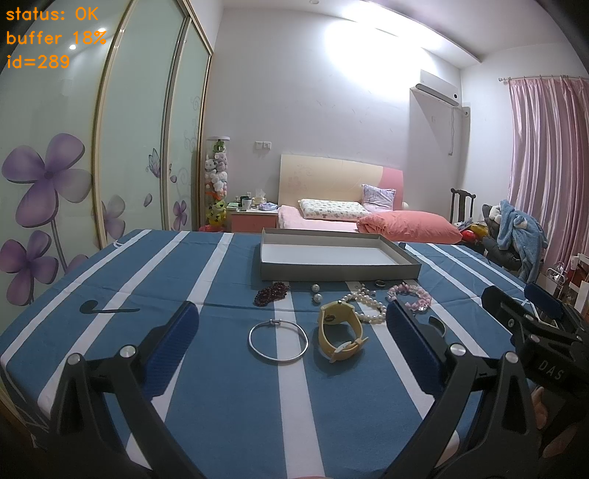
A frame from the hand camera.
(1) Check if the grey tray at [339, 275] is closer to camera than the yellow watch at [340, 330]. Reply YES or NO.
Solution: NO
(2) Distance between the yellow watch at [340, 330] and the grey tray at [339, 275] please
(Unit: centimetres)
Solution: 13.0 centimetres
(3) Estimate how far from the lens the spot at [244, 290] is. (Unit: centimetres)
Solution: 33.9 centimetres
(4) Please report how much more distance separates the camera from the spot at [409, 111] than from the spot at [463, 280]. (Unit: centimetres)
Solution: 175.1 centimetres
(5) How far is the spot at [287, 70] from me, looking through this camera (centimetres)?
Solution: 191.5 centimetres
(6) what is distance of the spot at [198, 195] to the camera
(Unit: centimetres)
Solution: 218.5 centimetres
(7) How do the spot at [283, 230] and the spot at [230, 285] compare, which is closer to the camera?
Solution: the spot at [230, 285]
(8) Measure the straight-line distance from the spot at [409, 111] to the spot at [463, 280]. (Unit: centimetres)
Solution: 261.4 centimetres
